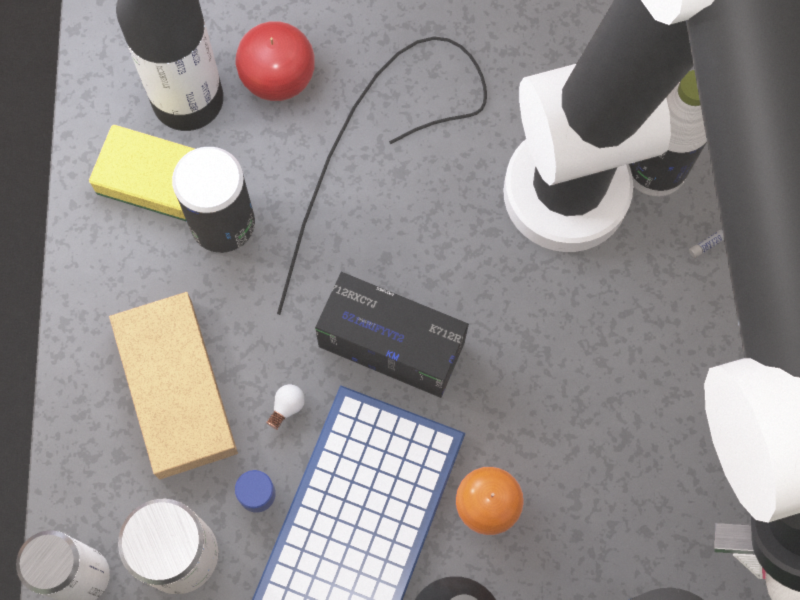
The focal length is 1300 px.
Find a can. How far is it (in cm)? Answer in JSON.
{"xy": [62, 567], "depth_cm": 108.6}
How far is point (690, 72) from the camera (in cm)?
116.8
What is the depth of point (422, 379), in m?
1.229
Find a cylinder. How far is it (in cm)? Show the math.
Position in the image: (255, 491)
Edge pixels: (245, 472), (264, 510)
Apparent size = √((264 - 245)² + (510 - 472)²) = 42 px
Actual size ≈ 4.0 cm
Distance from the camera = focal length × actual size / apparent size = 1300 × 4.0 / 42 = 123.8 cm
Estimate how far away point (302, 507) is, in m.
1.219
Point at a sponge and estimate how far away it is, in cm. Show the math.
Position in the image: (139, 171)
Edge pixels: (136, 206), (156, 137)
Apparent size = √((156 - 136)² + (206 - 137)²) = 72 px
Actual size ≈ 7.3 cm
Distance from the camera = focal length × actual size / apparent size = 1300 × 7.3 / 72 = 131.8 cm
